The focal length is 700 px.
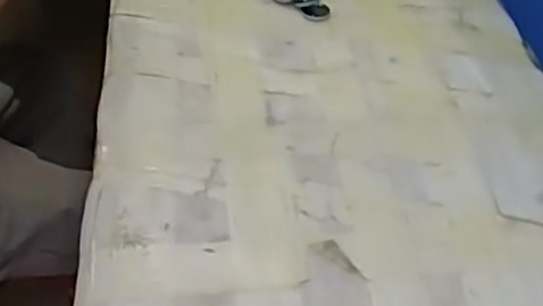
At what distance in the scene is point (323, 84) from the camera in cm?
65.3

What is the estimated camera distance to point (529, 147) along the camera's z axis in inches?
24.14

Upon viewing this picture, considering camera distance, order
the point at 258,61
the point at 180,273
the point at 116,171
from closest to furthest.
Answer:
the point at 180,273 < the point at 116,171 < the point at 258,61

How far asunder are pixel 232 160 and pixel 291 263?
10.9cm

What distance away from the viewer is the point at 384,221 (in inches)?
21.26

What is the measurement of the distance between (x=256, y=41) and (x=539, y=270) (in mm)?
337

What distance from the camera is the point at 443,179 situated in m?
0.575

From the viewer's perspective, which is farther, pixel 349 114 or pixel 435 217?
pixel 349 114

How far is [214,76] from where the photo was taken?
65.0cm

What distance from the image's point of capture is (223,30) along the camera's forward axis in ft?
2.300

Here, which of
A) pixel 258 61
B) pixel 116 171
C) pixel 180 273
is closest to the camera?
pixel 180 273

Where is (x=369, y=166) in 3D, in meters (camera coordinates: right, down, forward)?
(0.083, 0.011, 0.582)

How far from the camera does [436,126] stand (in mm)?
619

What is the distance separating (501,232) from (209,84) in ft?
0.943

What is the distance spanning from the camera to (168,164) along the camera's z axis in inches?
22.63

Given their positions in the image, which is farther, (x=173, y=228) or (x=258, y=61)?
(x=258, y=61)

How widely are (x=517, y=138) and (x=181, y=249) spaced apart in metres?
0.316

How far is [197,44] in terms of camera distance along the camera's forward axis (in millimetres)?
685

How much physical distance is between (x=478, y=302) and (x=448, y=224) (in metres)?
0.070

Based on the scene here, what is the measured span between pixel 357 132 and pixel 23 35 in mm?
722

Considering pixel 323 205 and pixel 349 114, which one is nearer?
pixel 323 205

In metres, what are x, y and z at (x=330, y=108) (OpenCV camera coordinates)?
(0.054, -0.041, 0.630)

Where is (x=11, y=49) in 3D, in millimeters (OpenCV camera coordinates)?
(-397, -161, 1099)
